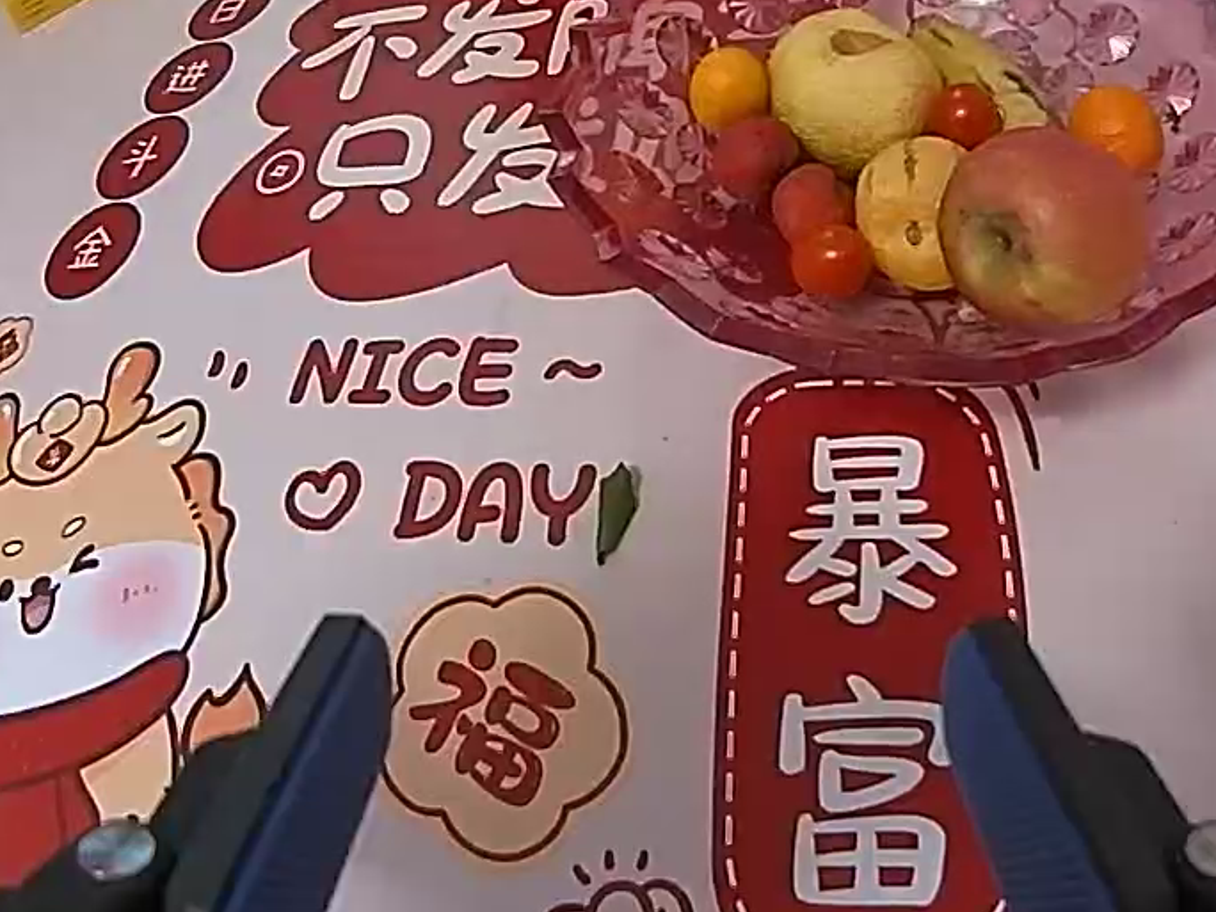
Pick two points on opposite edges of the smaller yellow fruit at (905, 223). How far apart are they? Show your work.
Real size ~ 5.2 cm
Endpoints: (900, 283), (913, 137)
Size in the image = sqrt((913 - 900)**2 + (283 - 137)**2) = 147 px
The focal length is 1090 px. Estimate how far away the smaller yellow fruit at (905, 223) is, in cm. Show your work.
Distance = focal length * real size / size in the image = 1090 * 5.2 / 147 = 38.6 cm
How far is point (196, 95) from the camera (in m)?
0.552
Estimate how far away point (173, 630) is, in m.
0.351
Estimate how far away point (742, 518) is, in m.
0.354
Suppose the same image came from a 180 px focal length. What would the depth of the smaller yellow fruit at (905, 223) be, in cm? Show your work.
Distance = focal length * real size / size in the image = 180 * 5.2 / 147 = 6.4 cm
